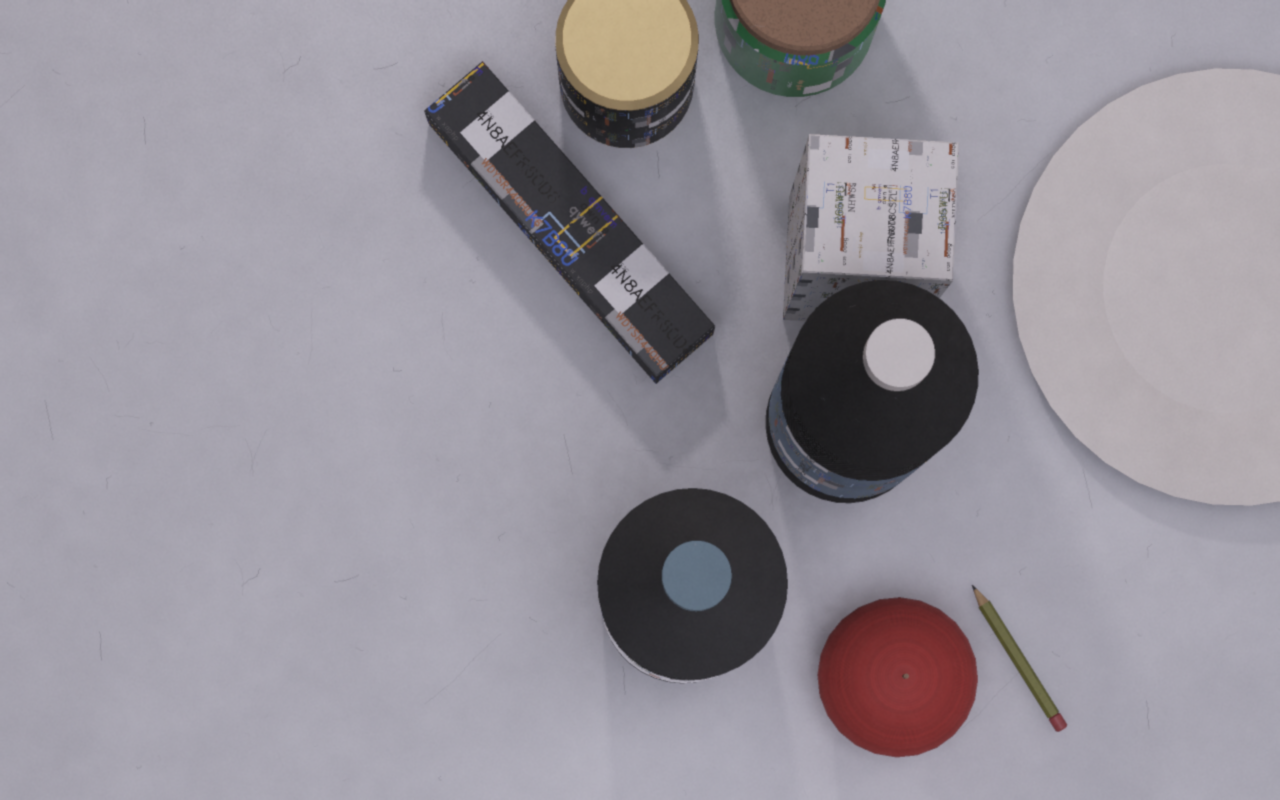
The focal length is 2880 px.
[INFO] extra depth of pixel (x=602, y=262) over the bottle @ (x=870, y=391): 0.25 meters.
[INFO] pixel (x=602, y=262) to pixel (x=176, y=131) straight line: 0.25 meters.
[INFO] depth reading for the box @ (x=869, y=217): 1.41 meters.
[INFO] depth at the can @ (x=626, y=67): 1.48 meters.
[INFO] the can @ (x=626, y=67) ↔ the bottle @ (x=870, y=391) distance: 0.28 meters.
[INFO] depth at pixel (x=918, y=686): 1.48 meters.
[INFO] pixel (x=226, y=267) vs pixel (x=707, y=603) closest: Pixel (x=707, y=603).
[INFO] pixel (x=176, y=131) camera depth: 1.58 meters.
